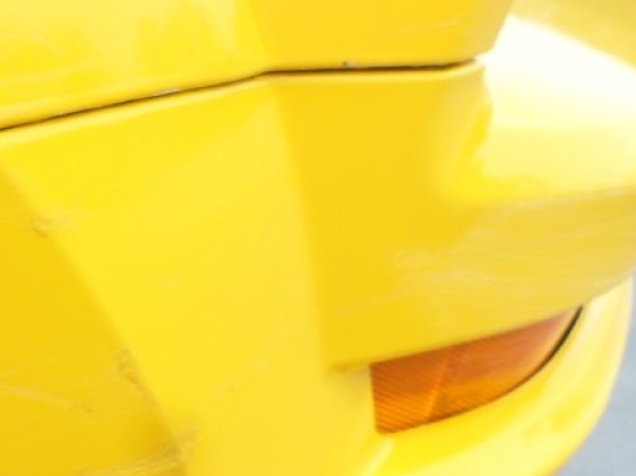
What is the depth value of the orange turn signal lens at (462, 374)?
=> 0.781 meters
